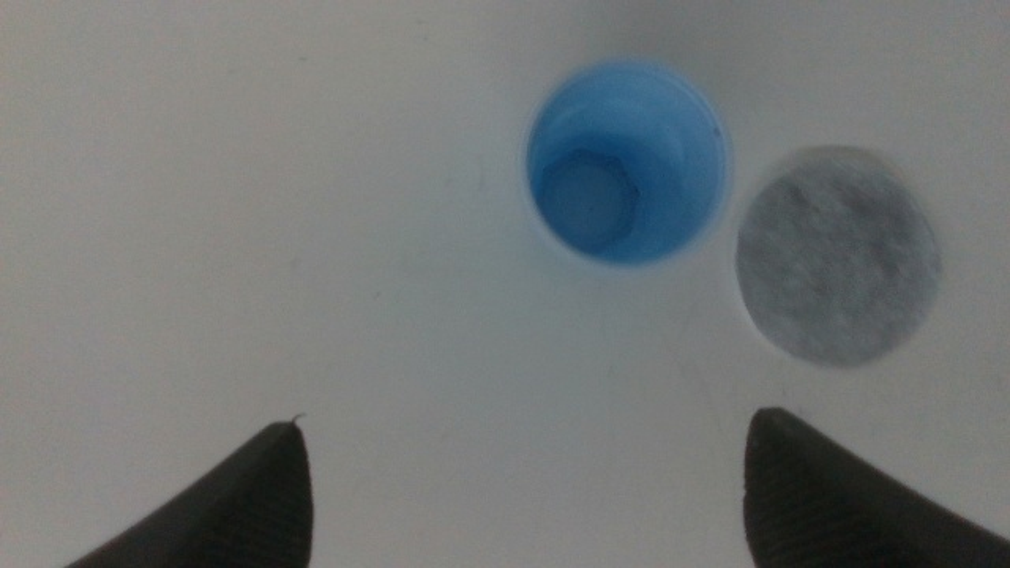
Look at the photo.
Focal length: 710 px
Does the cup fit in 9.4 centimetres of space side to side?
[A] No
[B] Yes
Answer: [B]
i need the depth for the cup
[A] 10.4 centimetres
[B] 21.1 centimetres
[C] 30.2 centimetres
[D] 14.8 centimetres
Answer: [C]
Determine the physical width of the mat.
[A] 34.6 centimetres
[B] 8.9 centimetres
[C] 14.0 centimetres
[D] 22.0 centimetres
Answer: [B]
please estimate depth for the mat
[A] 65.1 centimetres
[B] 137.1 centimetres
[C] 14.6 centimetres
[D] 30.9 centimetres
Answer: [D]
